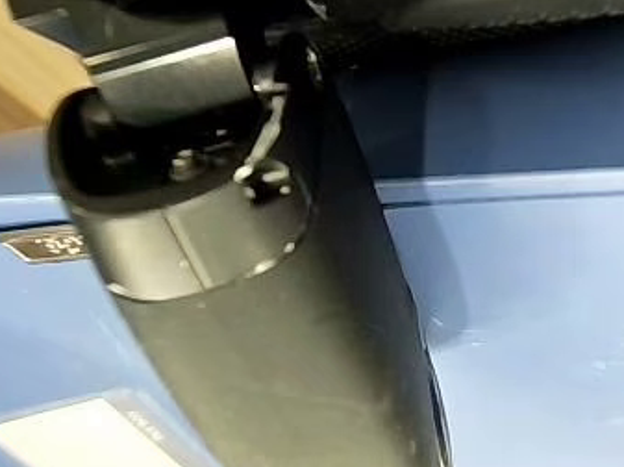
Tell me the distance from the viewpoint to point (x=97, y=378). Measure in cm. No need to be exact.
~12 cm

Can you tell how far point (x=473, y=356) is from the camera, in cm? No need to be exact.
~11 cm

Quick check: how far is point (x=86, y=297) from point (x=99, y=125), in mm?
~47 mm

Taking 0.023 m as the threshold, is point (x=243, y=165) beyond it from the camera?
Yes

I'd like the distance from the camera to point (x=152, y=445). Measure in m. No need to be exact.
~0.14 m

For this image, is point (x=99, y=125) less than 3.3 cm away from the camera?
No

